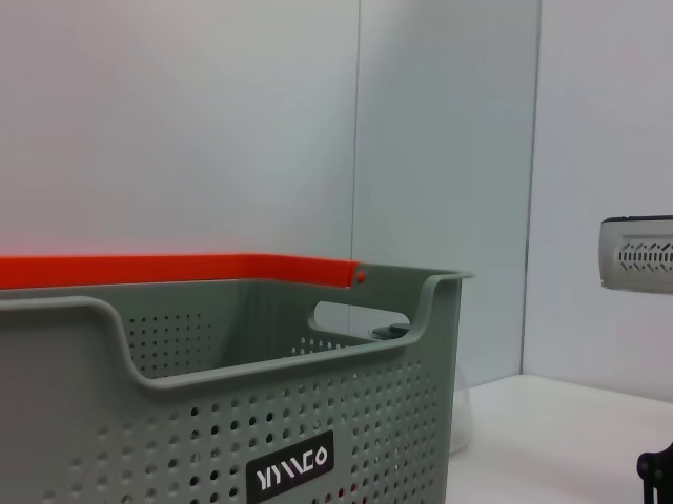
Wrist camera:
Question: Determine whether pixel (472, 339) is positioned at a distance of less than 600 mm from the camera.
[A] Yes
[B] No
Answer: [B] No

Question: At what distance from the camera does pixel (236, 427) appear?
[A] 296 mm
[B] 208 mm
Answer: [A] 296 mm

Question: Would you say pixel (118, 99) is behind pixel (364, 483), depth-wise, from the camera's view?
[A] Yes
[B] No
Answer: [A] Yes

Question: Can you tell me which is farther away, pixel (394, 223) or pixel (375, 372)?
[A] pixel (394, 223)
[B] pixel (375, 372)
Answer: [A] pixel (394, 223)

Question: What distance separates pixel (81, 387) from the camera?
[A] 99 mm
[B] 156 mm
[C] 246 mm
[D] 63 mm
Answer: [C] 246 mm

Question: Give an estimate of the distance between pixel (472, 339) and pixel (118, 99).
[A] 1109 mm
[B] 2141 mm
[C] 4136 mm
[D] 574 mm
Answer: [D] 574 mm

